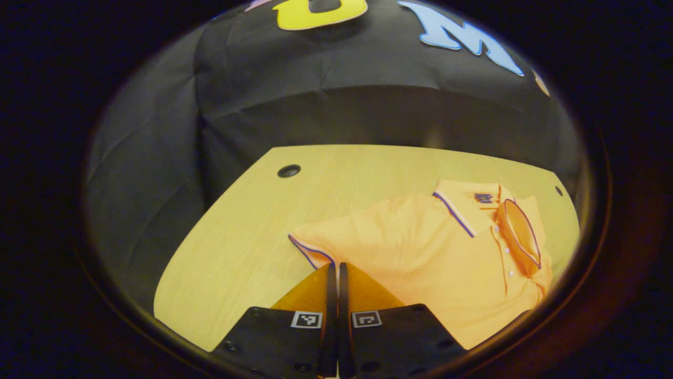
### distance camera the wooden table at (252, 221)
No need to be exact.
The camera is 26 cm from the wooden table at (252, 221).

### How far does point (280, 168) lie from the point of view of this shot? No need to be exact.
Point (280, 168) sits about 39 cm away.

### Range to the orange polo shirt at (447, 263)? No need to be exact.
15 cm.

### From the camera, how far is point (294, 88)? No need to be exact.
It's 39 cm away.

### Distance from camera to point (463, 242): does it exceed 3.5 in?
yes

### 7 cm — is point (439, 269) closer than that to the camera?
no

